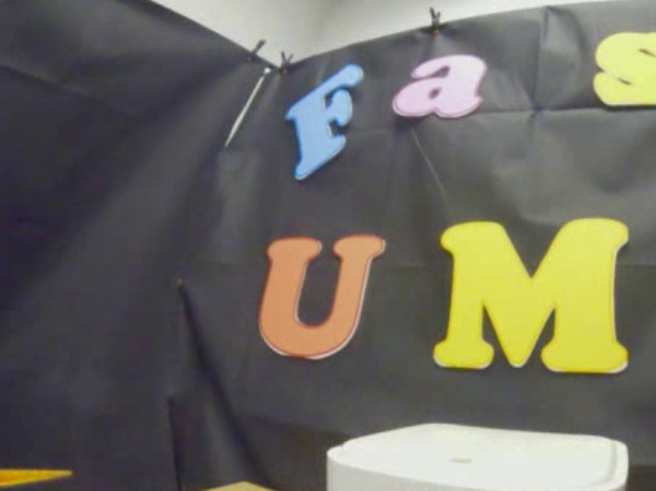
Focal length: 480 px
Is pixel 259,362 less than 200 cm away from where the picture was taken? Yes
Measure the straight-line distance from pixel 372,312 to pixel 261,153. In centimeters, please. 68.4 cm
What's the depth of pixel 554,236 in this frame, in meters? 0.758 m
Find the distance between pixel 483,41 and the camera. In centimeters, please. 109.8 cm
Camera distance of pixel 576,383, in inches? 25.7 in
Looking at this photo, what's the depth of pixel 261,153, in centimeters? 136.0 cm
